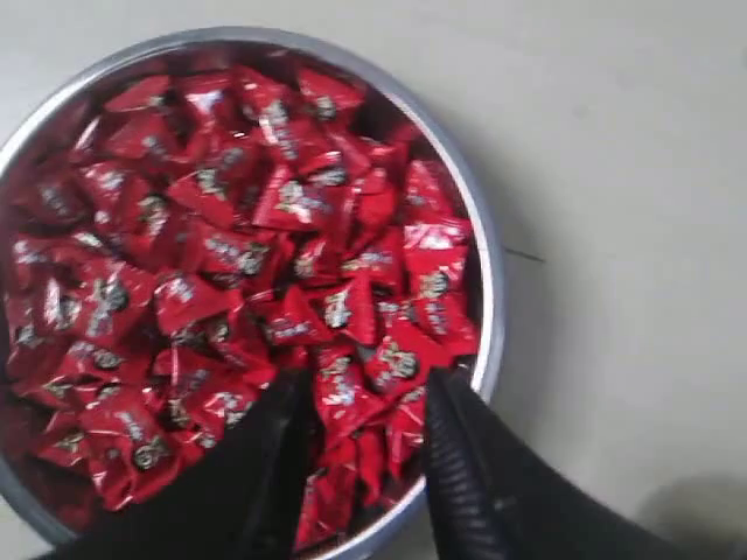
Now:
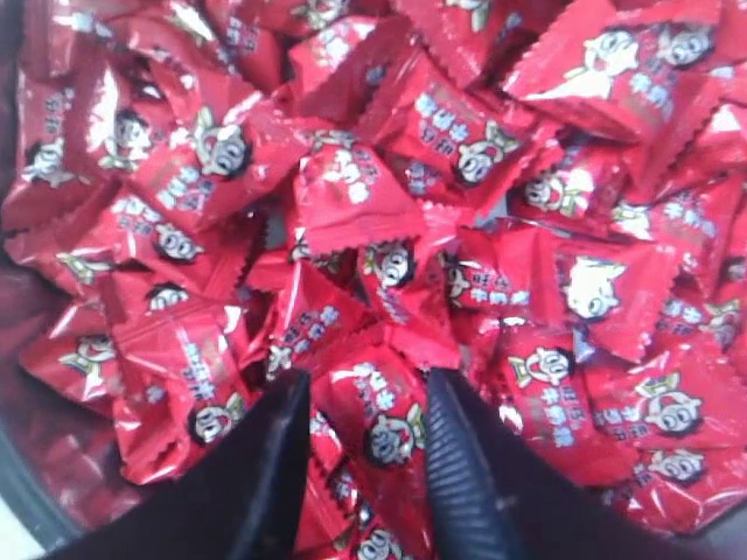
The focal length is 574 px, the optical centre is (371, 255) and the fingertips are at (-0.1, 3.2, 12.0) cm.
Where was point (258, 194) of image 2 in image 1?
[138, 314]
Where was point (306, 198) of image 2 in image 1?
[161, 308]
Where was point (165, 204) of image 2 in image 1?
[91, 335]
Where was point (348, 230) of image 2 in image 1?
[185, 316]
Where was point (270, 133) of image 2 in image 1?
[134, 281]
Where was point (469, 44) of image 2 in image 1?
[222, 208]
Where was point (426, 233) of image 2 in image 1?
[230, 307]
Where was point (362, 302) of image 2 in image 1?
[222, 363]
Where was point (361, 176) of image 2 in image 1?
[187, 288]
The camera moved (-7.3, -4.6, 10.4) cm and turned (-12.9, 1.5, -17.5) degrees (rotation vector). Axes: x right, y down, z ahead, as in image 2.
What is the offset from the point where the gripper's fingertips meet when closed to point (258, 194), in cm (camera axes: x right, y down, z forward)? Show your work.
In image 1: (138, 314)
Lens distortion: small
With the camera's turn undone = (138, 314) rotated by (12.9, -1.5, 17.5) degrees = (129, 109)
Disparity in x = 129 - 258 = -129 px
Pixels from centre = 129 - 371 = -242 px
Depth = (focal length × move right - pixels from centre × move ahead) / disparity = (574 × (-7.3) - (-242) × 10.4) / (-129) = (-4190.2 - (-2516.8)) / (-129) = -1673.4 / (-129) = 13.0 cm
Right of the camera = (x - centre x) × depth / focal length = (258 - 371) × 13.0 / 574 = -2.6 cm
Down from the camera = (y - centre y) × depth / focal length = (194 - 255) × 13.0 / 574 = -1.4 cm
From the fingertips = (right, down, depth) - fingertips = (-2.6, -1.4, 13.0) - (-0.1, 3.2, 12.0) = (-2.5, -4.6, 1.0) cm
Would closing now pinch that exact spot? no
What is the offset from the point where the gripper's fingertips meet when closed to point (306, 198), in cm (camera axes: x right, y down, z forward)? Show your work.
In image 1: (161, 308)
Lens distortion: small
With the camera's turn undone = (161, 308) rotated by (12.9, -1.5, 17.5) degrees = (154, 110)
Disparity in x = 154 - 306 = -152 px
Pixels from centre = 154 - 371 = -217 px
Depth = (focal length × move right - pixels from centre × move ahead) / disparity = (574 × (-7.3) - (-217) × 10.4) / (-152) = (-4190.2 - (-2256.8)) / (-152) = -1933.4 / (-152) = 12.7 cm
Right of the camera = (x - centre x) × depth / focal length = (306 - 371) × 12.7 / 574 = -1.4 cm
Down from the camera = (y - centre y) × depth / focal length = (198 - 255) × 12.7 / 574 = -1.3 cm
From the fingertips = (right, down, depth) - fingertips = (-1.4, -1.3, 12.7) - (-0.1, 3.2, 12.0) = (-1.3, -4.5, 0.7) cm
Would closing now pinch that exact spot? no
